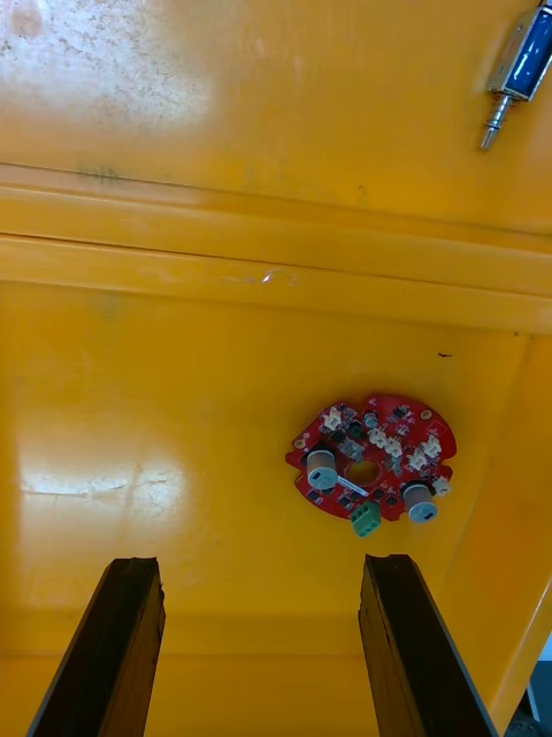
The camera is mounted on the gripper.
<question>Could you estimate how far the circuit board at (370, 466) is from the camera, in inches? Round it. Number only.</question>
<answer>10</answer>
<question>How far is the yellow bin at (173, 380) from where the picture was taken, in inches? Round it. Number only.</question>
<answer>9</answer>
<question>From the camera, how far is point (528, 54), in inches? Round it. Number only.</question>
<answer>7</answer>
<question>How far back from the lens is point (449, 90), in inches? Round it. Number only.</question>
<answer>8</answer>
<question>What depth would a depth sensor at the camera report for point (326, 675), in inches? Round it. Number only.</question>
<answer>13</answer>
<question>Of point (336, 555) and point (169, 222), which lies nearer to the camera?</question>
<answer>point (169, 222)</answer>
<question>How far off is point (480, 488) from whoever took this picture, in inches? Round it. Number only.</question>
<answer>11</answer>
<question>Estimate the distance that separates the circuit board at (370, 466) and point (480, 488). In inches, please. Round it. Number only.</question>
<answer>3</answer>
